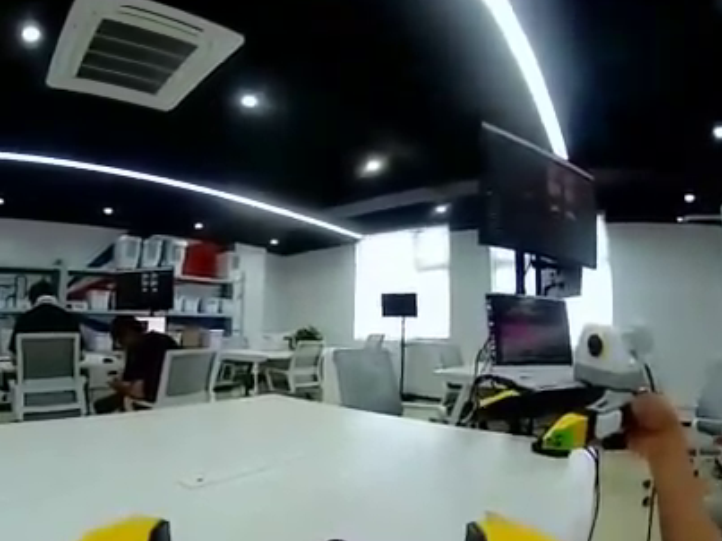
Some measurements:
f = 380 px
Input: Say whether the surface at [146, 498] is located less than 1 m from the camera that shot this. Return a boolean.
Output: True
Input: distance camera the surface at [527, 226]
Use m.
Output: Around 1.03 m
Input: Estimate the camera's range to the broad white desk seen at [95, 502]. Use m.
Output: Around 0.37 m
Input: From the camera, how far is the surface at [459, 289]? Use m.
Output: Around 5.41 m
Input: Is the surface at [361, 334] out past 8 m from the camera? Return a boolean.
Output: False
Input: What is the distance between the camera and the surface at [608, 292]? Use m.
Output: Around 3.86 m
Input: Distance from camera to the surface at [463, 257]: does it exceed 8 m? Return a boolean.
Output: False
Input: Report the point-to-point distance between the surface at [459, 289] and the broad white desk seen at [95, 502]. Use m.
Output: Around 5.36 m
